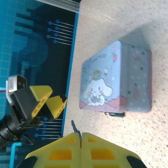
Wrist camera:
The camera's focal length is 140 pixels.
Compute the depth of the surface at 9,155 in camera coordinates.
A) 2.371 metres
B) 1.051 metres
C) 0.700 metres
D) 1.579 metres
C
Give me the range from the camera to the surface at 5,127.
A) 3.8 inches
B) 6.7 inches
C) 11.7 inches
C
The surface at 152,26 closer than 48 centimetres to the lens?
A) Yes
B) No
A
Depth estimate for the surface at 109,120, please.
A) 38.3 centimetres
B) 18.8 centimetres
A
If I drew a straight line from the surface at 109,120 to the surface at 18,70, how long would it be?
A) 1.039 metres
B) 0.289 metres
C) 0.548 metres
C
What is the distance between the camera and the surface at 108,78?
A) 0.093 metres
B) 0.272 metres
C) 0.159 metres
B
